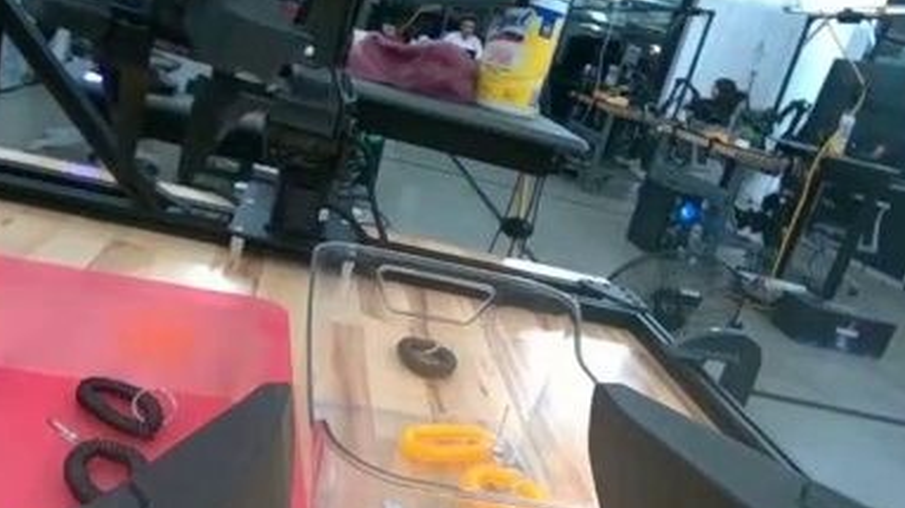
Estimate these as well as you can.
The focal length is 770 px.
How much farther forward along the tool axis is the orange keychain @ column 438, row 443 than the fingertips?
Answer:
About 0.330 meters.
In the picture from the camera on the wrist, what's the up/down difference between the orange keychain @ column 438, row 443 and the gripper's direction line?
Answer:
0.213 meters down.
